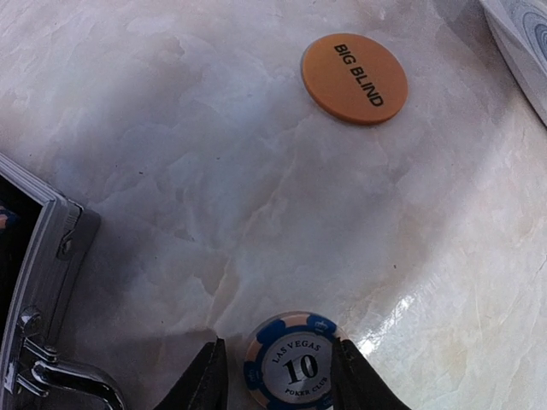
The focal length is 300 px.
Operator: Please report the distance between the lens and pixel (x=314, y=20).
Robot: around 5.1 inches
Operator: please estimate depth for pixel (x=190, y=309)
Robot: around 3.9 inches
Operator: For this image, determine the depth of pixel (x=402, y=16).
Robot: around 5.3 inches
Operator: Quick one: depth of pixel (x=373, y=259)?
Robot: around 4.2 inches
